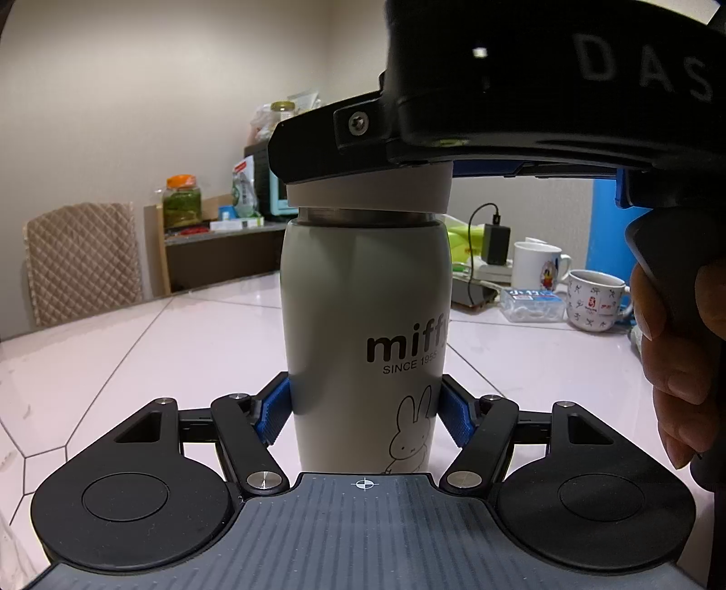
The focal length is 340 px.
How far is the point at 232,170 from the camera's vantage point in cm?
125.1

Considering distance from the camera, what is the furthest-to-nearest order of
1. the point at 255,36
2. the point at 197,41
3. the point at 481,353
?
the point at 255,36 > the point at 197,41 > the point at 481,353

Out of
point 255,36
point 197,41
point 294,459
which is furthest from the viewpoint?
point 255,36

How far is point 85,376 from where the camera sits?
0.264 metres

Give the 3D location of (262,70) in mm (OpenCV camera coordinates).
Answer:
(-450, -1005, 1203)

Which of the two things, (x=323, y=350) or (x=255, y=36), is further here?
(x=255, y=36)

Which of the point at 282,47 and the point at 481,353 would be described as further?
the point at 282,47

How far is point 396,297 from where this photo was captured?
0.331 feet

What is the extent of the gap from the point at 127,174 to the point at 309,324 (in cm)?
129.9

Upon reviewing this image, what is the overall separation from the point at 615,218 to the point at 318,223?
1.552 ft

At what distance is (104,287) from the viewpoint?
0.885 metres

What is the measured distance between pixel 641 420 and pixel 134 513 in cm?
32.6

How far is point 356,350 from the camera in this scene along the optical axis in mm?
105

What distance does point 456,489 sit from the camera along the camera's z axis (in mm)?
58

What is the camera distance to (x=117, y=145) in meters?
0.905

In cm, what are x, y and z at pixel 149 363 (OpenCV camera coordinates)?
(-22.9, 6.9, 30.5)

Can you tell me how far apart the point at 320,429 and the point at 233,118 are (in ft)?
4.707

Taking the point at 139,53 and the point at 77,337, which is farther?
the point at 139,53

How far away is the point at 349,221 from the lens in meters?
0.099

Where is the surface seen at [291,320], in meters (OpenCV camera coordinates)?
(-0.025, 0.007, 0.116)

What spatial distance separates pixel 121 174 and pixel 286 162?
1.290 m

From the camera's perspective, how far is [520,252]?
0.493m

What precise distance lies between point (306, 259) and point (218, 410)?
54 millimetres
